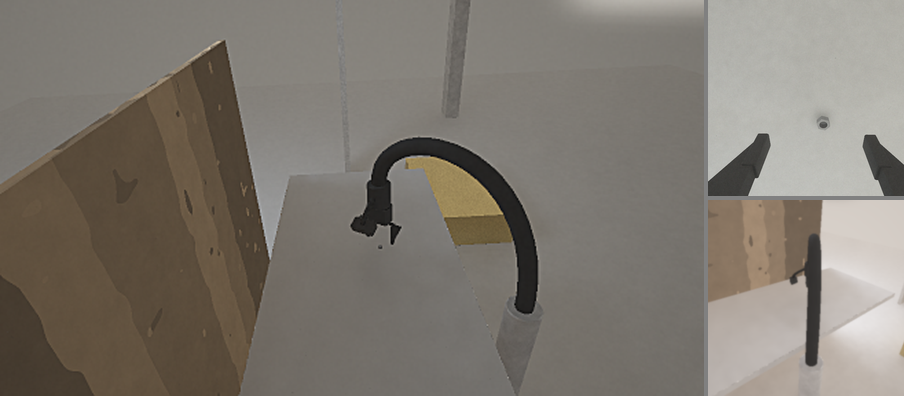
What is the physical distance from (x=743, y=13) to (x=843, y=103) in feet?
0.391

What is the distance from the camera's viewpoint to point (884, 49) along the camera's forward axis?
0.123m

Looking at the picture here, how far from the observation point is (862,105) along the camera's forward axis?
0.148 meters

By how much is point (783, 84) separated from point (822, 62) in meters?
0.043

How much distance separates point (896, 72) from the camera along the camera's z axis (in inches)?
5.14

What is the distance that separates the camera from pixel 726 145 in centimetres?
19.0

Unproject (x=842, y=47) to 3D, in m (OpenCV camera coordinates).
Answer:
(0.031, -0.043, 0.126)

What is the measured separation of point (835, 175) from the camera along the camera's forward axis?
7.70 inches

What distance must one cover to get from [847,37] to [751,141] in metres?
0.156

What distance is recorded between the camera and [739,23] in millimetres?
127

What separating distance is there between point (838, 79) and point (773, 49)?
0.065 meters

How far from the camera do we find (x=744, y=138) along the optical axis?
0.181 metres

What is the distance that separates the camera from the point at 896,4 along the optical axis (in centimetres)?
10.9

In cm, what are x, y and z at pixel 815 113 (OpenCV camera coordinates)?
(1.0, 1.6, 15.7)

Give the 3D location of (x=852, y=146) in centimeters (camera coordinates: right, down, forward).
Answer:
(5.6, 5.8, 17.2)

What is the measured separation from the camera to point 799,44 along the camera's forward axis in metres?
0.129

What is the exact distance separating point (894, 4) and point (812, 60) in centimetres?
7.6

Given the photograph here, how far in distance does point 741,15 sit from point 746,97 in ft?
0.247
